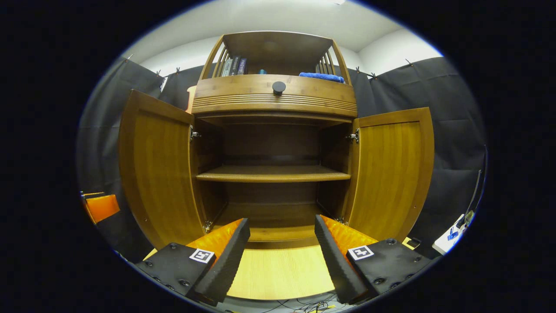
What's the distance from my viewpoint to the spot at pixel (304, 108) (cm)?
Approx. 40.8cm.
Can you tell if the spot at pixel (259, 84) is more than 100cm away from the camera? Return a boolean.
False
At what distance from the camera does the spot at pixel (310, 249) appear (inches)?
Approx. 20.1in.
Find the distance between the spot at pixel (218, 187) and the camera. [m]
Approx. 0.677m.
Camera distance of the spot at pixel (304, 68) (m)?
Approx. 0.795m.
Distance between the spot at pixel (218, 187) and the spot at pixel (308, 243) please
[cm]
Approx. 57.4cm.
